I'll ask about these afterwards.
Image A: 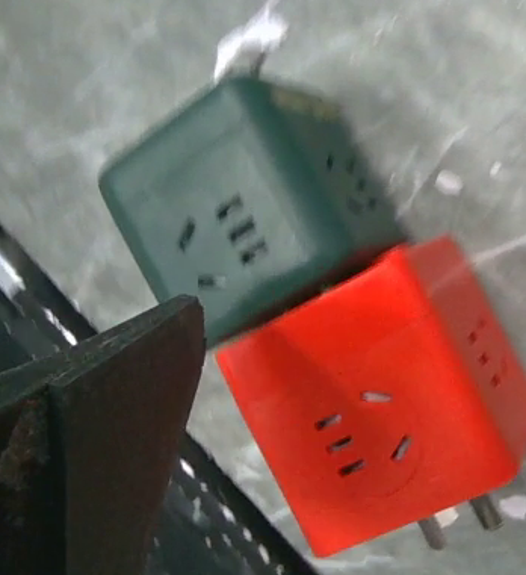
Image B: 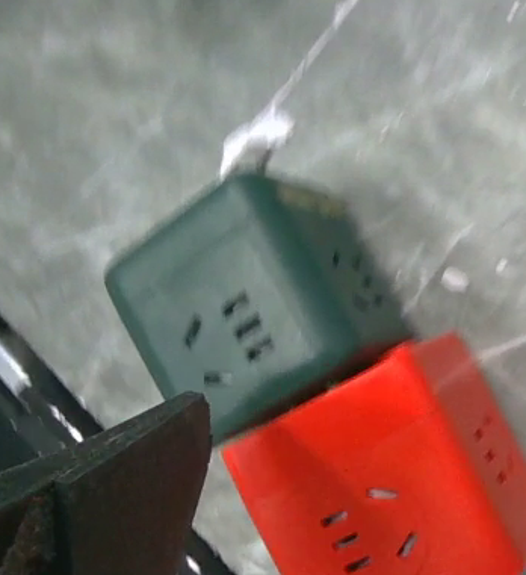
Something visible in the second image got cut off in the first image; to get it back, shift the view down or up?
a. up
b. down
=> a
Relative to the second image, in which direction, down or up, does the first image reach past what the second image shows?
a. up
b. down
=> b
